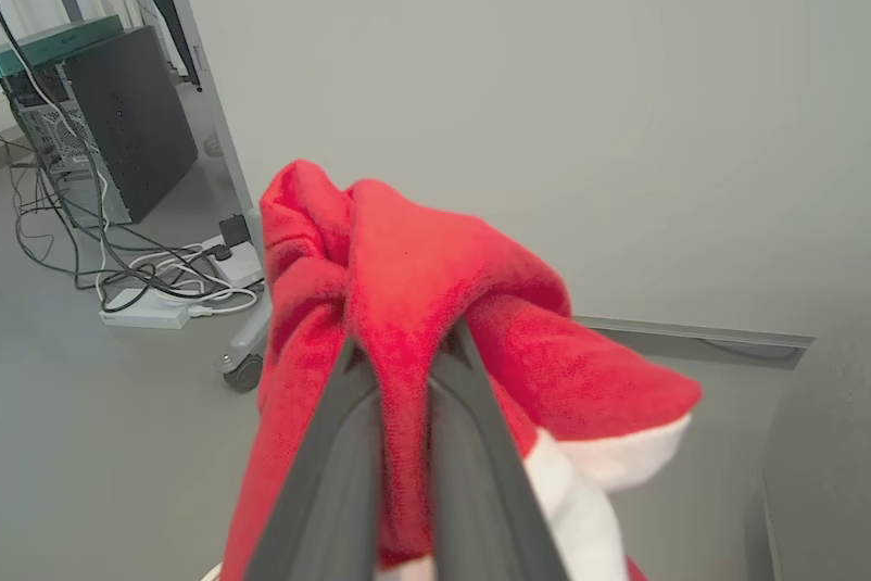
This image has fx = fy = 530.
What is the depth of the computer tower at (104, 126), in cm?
139.5
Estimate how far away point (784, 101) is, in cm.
56.8
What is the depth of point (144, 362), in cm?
97.8
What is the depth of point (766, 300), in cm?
69.8
